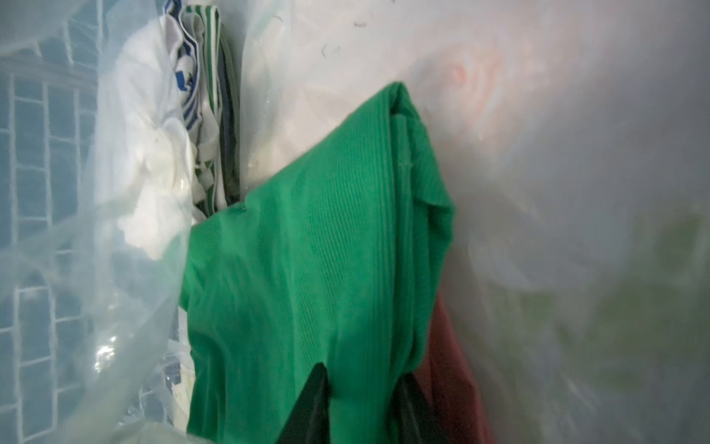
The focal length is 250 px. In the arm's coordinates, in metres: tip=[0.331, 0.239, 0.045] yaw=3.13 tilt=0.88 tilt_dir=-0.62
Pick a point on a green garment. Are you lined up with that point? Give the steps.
Green garment: at (314, 265)
Going straight down, the gripper lands at: (357, 368)
Gap right in the picture ≈ -0.024 m
Gap up in the picture ≈ 0.035 m
Picture right, in the arm's axes = (cos(yaw), sin(yaw)) = (cos(3.13), sin(3.13)) = (-1.000, 0.012)
Picture up, in the arm's axes = (-sin(yaw), cos(yaw)) = (-0.012, -1.000)
Move = gap right × picture right + gap up × picture up = -0.024 × (-1.000, 0.012) + 0.035 × (-0.012, -1.000) = (0.024, -0.035) m
New position = tip + move = (0.331, 0.239) + (0.024, -0.035) = (0.355, 0.204) m
Length of the move = √(0.024² + (-0.035)²) = 0.042 m
Lined up (within 0.02 m)? 0.042 ≥ 0.02, so no
